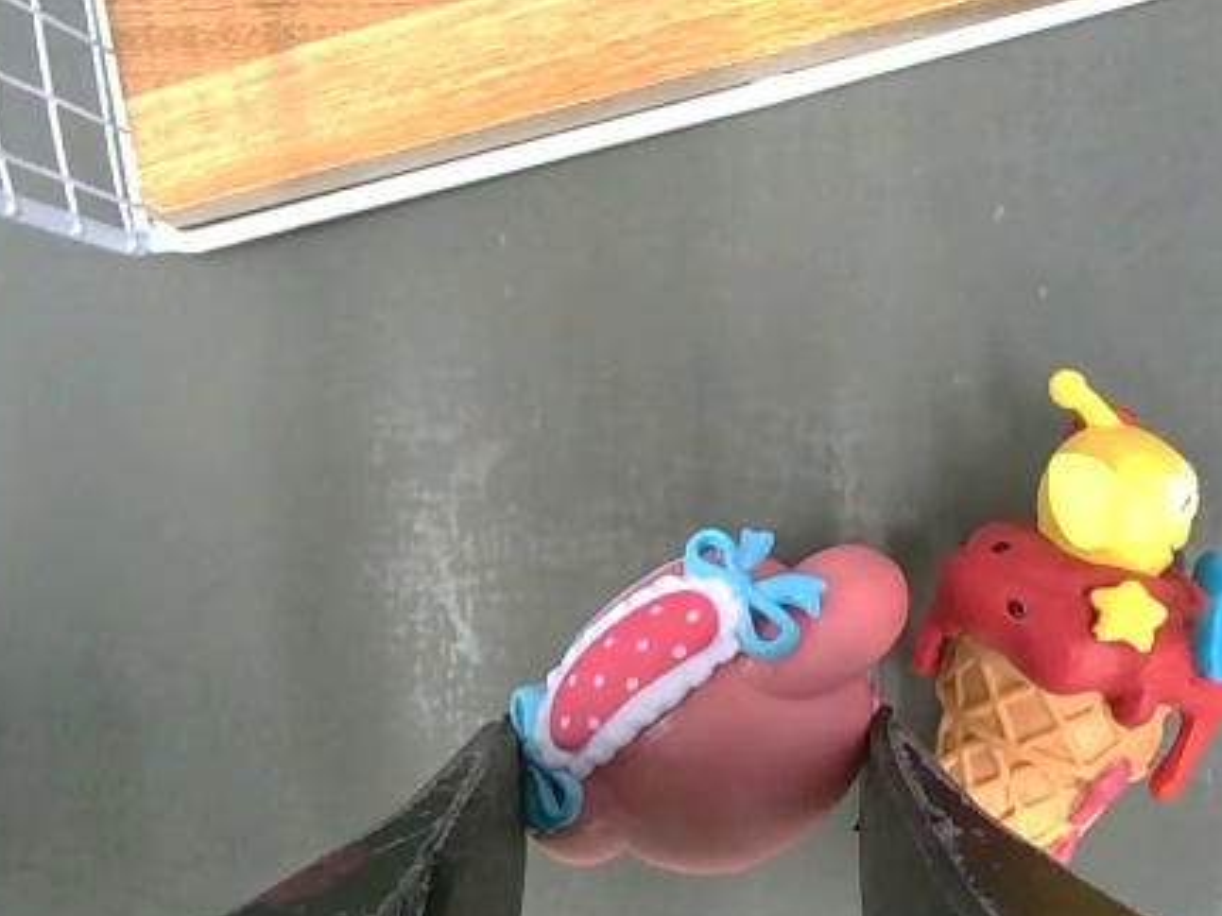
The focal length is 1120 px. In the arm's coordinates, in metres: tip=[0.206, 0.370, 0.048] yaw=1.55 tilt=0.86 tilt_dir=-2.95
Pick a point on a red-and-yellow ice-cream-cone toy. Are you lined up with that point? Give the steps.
Red-and-yellow ice-cream-cone toy: at (1073, 645)
Spot straight below the gripper: (703, 747)
Offset right in the image ≈ 0.048 m
Offset up in the image ≈ 0.015 m
Image right, in the arm's axes = (cos(yaw), sin(yaw)) = (cos(1.55), sin(1.55)) = (0.021, 1.000)
Image up, in the arm's axes = (-sin(yaw), cos(yaw)) = (-1.000, 0.021)
Move = offset right * image right + offset up * image up = 0.048 * (0.021, 1.000) + 0.015 * (-1.000, 0.021) = (-0.014, 0.048) m
Goal = tip + move = (0.206, 0.370) + (-0.014, 0.048) = (0.192, 0.418) m
Distance to move = sqrt((-0.014)^2 + 0.048^2) = 0.050 m
Lined up (within 0.02 m)? 0.050 >= 0.02, so no
